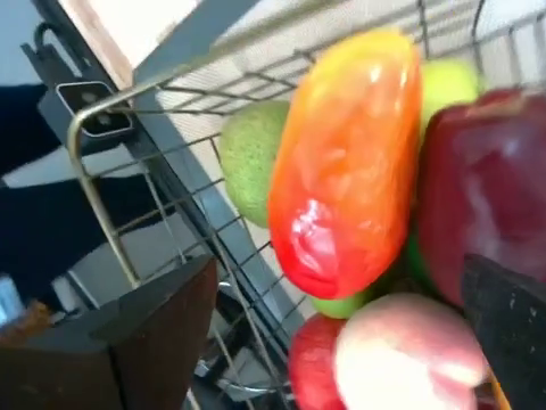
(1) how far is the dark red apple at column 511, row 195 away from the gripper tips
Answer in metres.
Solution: 0.061 metres in a straight line.
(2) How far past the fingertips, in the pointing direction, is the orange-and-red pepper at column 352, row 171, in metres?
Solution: Around 0.034 metres forward.
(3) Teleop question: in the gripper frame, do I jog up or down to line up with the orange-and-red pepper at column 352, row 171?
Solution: Move up.
